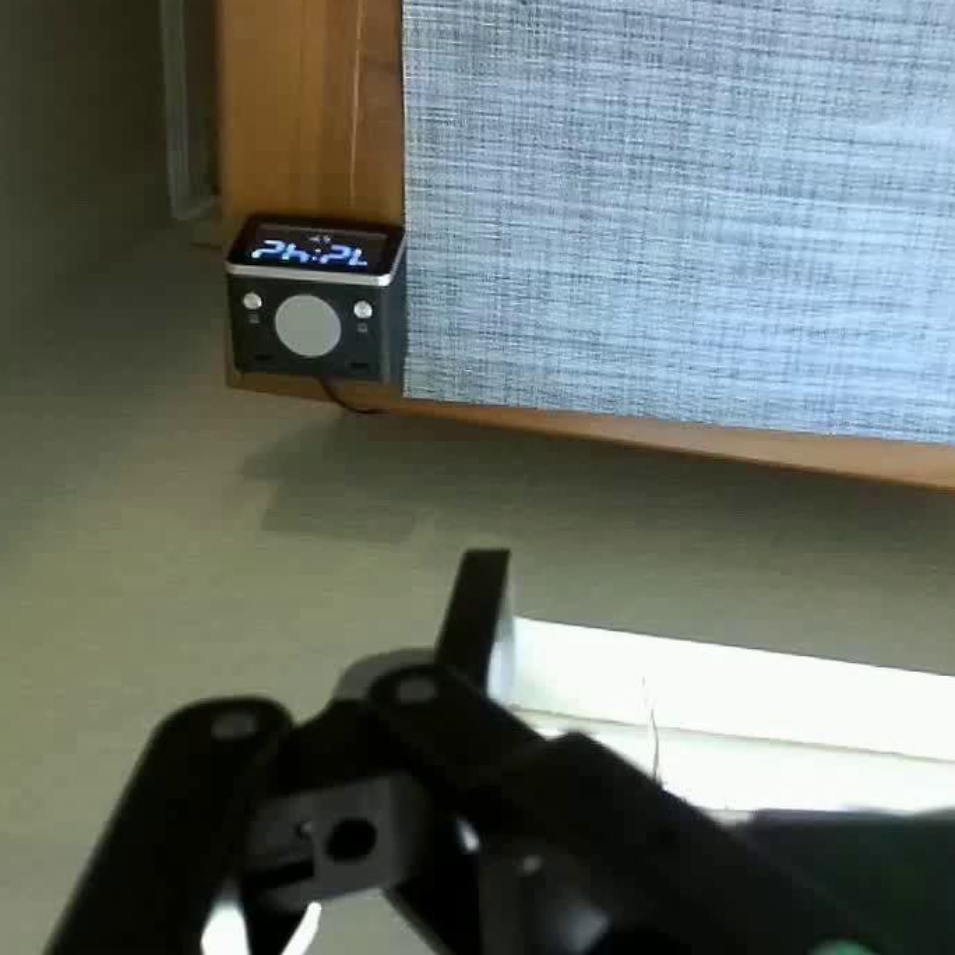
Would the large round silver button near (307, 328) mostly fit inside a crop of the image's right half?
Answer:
no
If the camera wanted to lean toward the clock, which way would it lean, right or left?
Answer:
left
